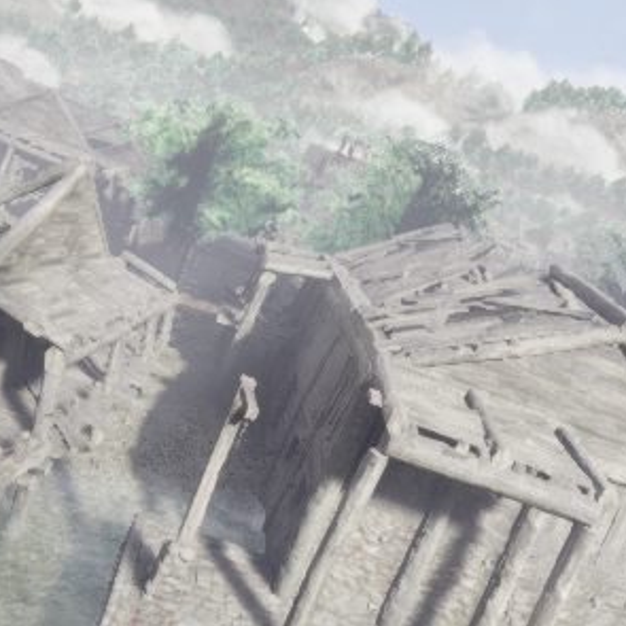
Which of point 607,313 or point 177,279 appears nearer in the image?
point 607,313

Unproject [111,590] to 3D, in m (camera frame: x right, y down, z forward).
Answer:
(-3.93, 5.35, 13.06)

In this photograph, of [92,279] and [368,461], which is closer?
[368,461]

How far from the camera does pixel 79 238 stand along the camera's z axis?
20.5m

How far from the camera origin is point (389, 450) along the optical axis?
1305 cm

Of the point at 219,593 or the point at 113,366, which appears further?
the point at 113,366

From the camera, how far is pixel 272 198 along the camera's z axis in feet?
118

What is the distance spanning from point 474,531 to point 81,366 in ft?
42.3

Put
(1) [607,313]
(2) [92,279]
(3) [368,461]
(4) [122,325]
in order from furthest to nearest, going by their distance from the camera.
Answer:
1. (2) [92,279]
2. (4) [122,325]
3. (1) [607,313]
4. (3) [368,461]

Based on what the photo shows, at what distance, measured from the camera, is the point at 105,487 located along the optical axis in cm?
1880

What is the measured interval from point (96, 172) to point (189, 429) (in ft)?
86.2

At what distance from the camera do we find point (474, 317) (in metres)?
16.8

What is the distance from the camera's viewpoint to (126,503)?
60.7 feet

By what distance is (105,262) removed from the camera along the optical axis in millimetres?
23210

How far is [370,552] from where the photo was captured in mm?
15886

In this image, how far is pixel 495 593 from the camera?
1615cm

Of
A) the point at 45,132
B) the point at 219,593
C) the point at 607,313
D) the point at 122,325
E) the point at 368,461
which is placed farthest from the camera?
the point at 45,132

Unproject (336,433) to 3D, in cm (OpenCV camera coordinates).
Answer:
(48, 278, 1592)

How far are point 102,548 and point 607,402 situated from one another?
1238 centimetres

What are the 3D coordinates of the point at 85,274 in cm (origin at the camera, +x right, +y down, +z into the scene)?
(-720, -122, 2087)

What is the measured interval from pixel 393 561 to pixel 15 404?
10.1 metres

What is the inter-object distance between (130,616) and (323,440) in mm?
5986

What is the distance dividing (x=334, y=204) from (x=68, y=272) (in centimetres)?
1678
